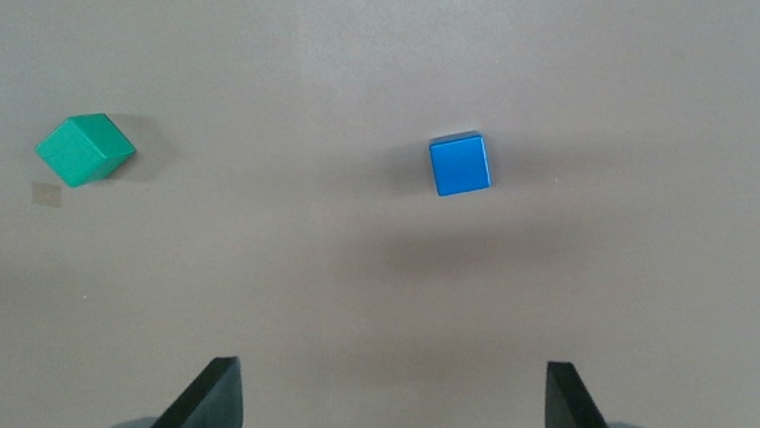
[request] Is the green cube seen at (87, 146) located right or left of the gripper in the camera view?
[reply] left
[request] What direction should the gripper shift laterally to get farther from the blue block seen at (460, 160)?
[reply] left
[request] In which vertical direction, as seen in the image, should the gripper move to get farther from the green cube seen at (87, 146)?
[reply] down
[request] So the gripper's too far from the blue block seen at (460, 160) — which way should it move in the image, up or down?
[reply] up
